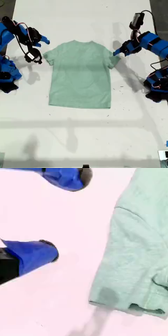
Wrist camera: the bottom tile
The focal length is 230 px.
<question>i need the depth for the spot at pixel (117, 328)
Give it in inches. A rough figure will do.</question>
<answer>The spot at pixel (117, 328) sits 6 in from the camera.</answer>
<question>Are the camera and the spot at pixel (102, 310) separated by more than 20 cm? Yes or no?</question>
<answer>no</answer>
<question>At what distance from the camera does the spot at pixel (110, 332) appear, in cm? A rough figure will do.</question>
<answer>The z-distance from the camera to the spot at pixel (110, 332) is 16 cm.</answer>
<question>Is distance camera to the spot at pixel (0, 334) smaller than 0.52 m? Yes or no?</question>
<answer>yes</answer>
